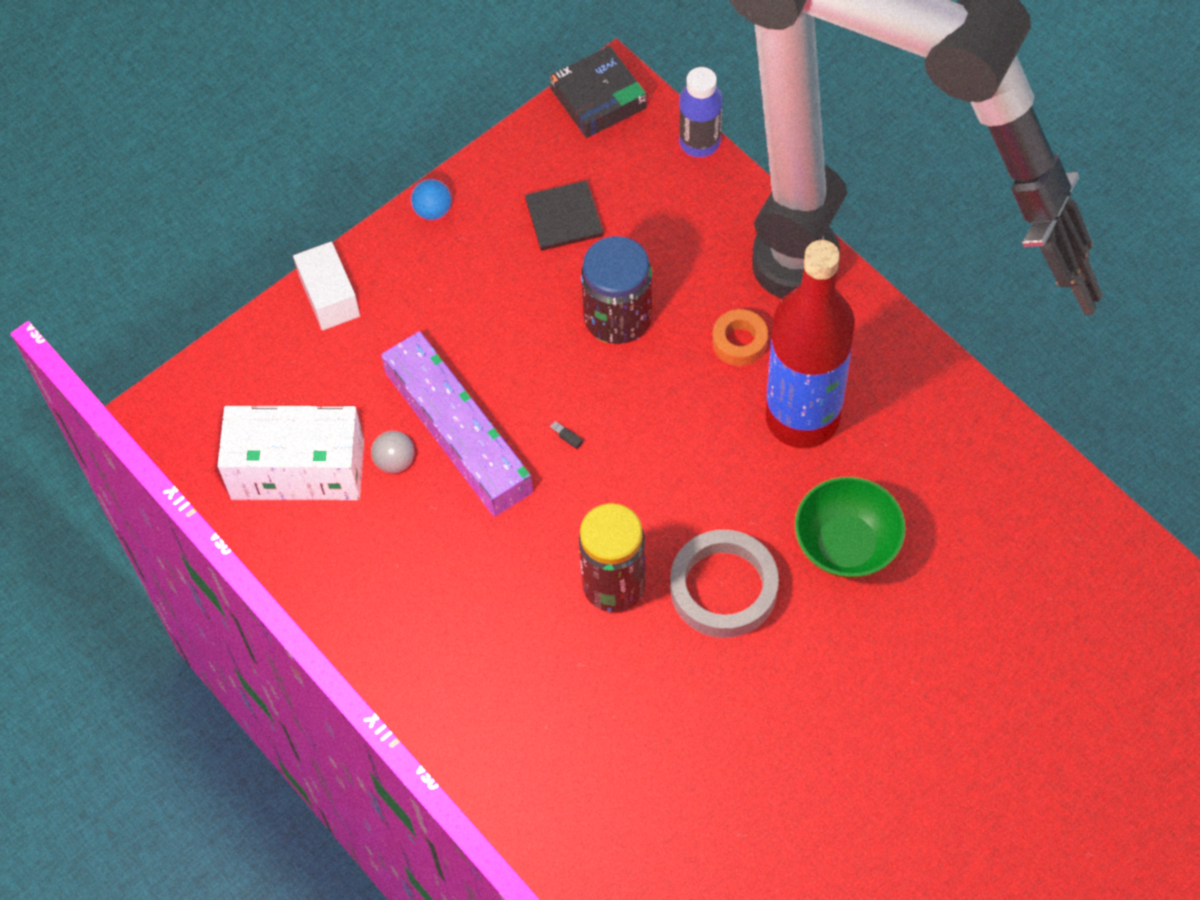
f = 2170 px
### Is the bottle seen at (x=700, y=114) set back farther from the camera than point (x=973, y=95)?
yes

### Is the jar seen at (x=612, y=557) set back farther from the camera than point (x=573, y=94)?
no

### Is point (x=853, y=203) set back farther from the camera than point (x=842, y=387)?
yes

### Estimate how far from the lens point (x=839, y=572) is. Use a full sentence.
Seen from the camera, point (x=839, y=572) lies at a depth of 2.07 meters.

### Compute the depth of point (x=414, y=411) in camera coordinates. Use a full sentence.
The camera depth at point (x=414, y=411) is 2.20 meters.

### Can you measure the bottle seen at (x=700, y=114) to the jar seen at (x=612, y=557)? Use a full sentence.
The segment joining the bottle seen at (x=700, y=114) and the jar seen at (x=612, y=557) has a length of 0.54 meters.

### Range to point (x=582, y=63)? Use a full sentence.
In this image, the depth of point (x=582, y=63) is roughly 2.37 meters.

